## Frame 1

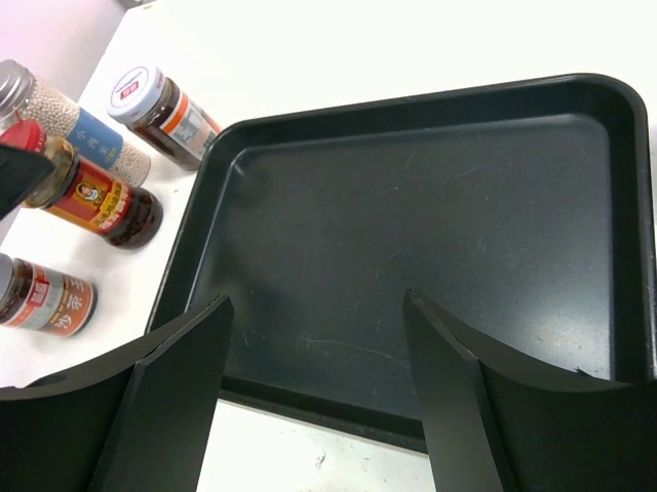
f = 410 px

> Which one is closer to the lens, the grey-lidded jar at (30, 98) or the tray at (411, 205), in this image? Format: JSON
{"result": "tray"}
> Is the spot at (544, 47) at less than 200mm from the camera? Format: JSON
{"result": false}
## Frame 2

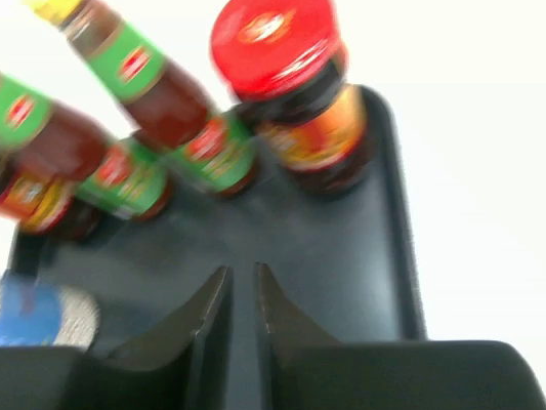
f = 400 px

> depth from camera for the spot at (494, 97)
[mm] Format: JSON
{"result_mm": 279}
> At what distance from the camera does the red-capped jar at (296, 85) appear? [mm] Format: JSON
{"result_mm": 179}
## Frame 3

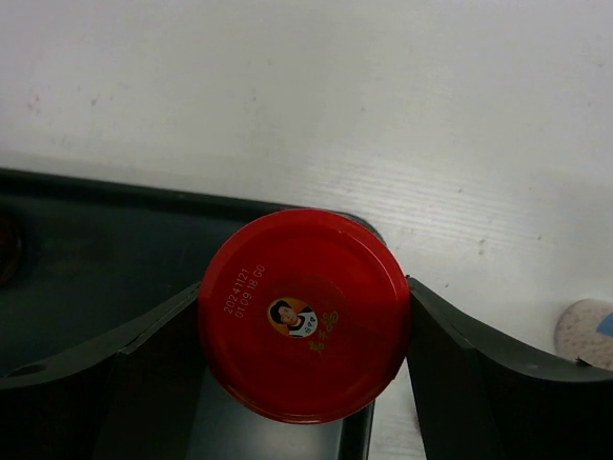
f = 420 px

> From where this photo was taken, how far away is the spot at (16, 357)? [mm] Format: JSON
{"result_mm": 294}
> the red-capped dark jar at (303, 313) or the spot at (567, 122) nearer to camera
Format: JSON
{"result": "red-capped dark jar at (303, 313)"}
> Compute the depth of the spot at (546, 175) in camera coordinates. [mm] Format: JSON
{"result_mm": 306}
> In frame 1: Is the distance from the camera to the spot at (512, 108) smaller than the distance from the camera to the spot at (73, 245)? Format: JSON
{"result": true}
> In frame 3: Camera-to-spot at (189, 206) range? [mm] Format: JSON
{"result_mm": 284}
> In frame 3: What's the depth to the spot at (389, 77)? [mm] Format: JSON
{"result_mm": 306}
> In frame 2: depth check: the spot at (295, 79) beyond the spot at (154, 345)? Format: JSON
{"result": true}
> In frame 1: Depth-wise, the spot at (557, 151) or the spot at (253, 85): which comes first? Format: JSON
{"result": "spot at (557, 151)"}
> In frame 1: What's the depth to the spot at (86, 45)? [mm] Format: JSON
{"result_mm": 683}
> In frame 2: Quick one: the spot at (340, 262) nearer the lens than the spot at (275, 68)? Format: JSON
{"result": false}
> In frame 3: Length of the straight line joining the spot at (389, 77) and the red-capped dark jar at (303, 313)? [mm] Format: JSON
{"result_mm": 236}
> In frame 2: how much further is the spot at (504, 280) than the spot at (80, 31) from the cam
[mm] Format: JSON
{"result_mm": 61}
